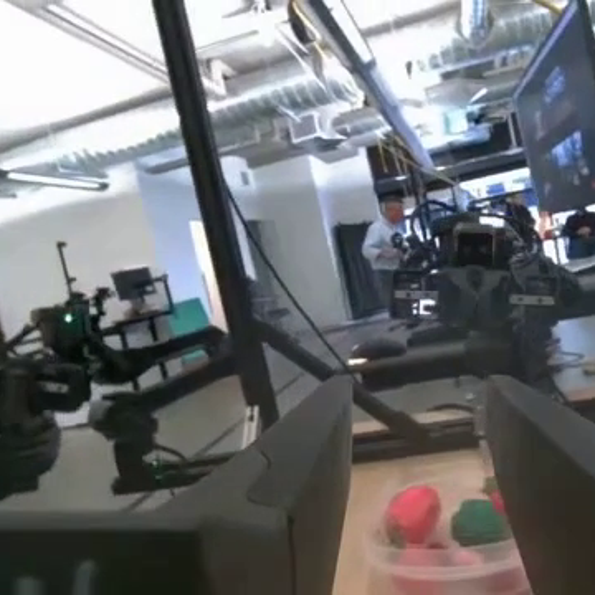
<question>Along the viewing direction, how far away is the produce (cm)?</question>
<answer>48.7cm.</answer>
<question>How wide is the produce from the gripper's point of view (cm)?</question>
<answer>4.9cm.</answer>
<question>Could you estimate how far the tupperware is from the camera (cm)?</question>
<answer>44.5cm.</answer>
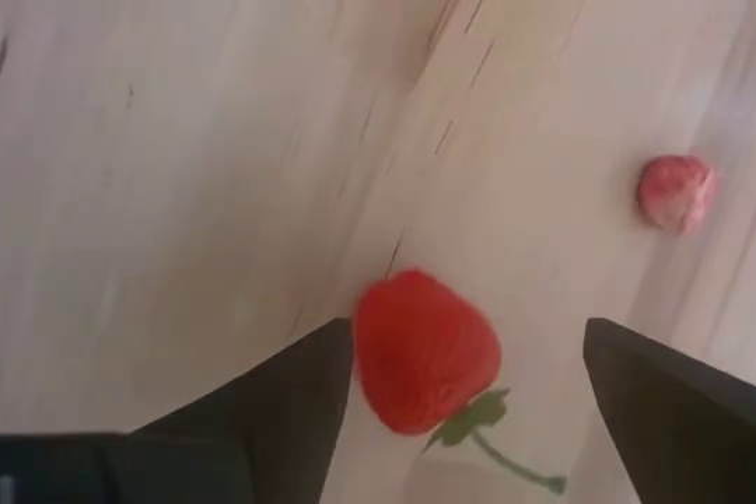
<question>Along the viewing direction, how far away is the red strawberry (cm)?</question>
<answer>10.8cm.</answer>
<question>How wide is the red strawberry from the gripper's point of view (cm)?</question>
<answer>3.4cm.</answer>
